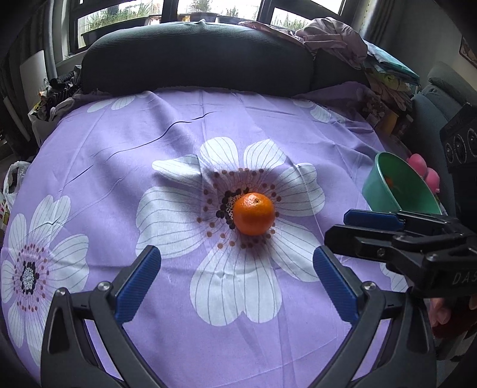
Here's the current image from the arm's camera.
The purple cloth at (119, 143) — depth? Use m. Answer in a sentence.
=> The purple cloth at (119, 143) appears at a camera distance of 0.243 meters.
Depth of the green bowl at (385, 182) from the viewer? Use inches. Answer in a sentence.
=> The distance from the camera to the green bowl at (385, 182) is 7.4 inches.
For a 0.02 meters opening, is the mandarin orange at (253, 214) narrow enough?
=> No
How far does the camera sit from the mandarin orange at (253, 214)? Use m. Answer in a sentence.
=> The distance between the lens and the mandarin orange at (253, 214) is 0.177 meters.
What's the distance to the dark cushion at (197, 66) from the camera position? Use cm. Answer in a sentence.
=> The range from the camera to the dark cushion at (197, 66) is 39.9 centimeters.
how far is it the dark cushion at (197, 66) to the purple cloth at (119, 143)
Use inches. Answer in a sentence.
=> The dark cushion at (197, 66) and the purple cloth at (119, 143) sit about 12.6 inches from each other.
